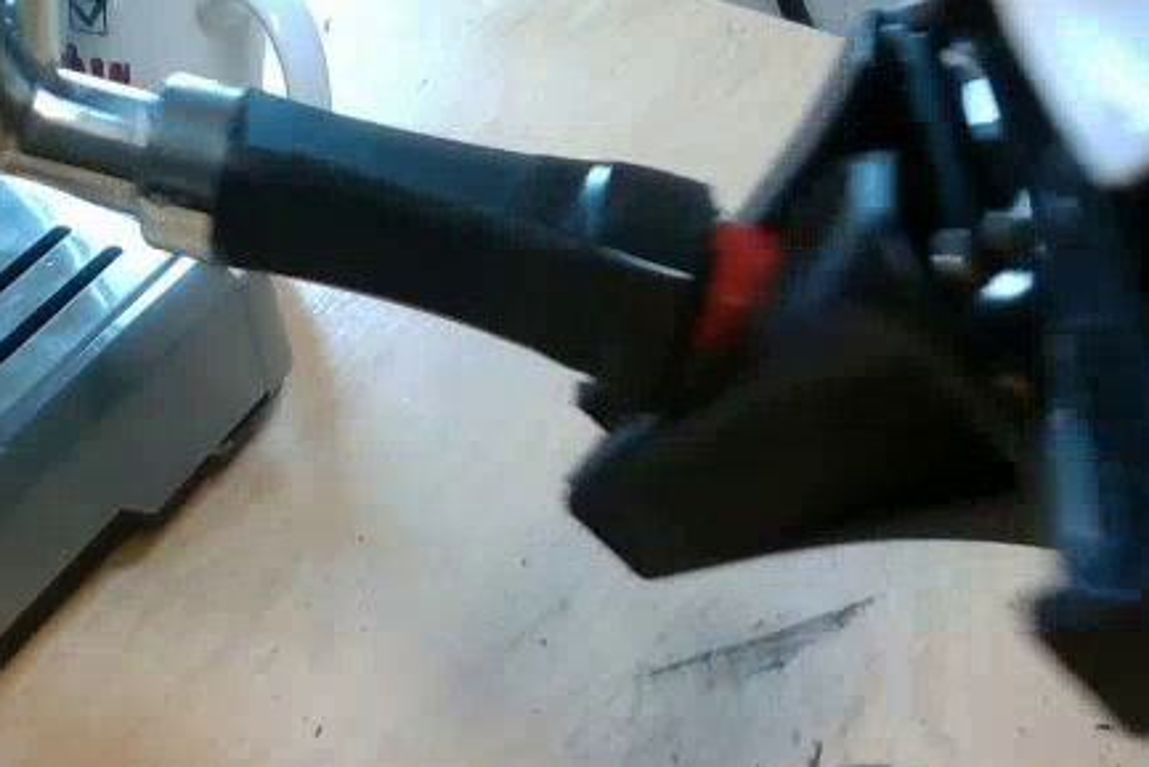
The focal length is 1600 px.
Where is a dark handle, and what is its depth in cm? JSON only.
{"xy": [566, 258], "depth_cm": 22.3}
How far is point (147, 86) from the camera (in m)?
0.477
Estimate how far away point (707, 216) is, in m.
0.227
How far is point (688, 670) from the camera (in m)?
0.394
